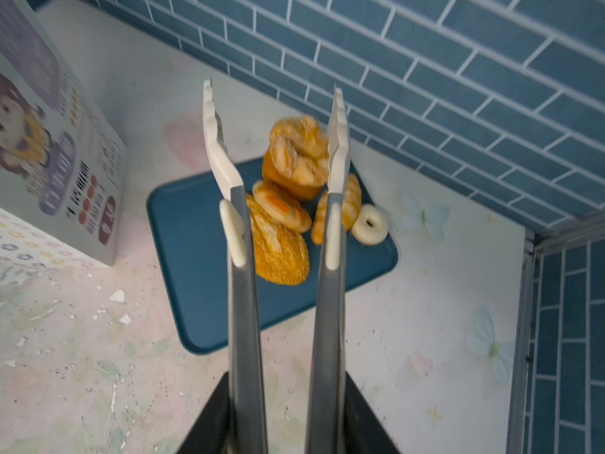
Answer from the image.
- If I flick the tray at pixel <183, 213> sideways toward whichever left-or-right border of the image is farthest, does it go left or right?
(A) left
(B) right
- (B)
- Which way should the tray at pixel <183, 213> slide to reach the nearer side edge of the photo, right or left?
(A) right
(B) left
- (B)
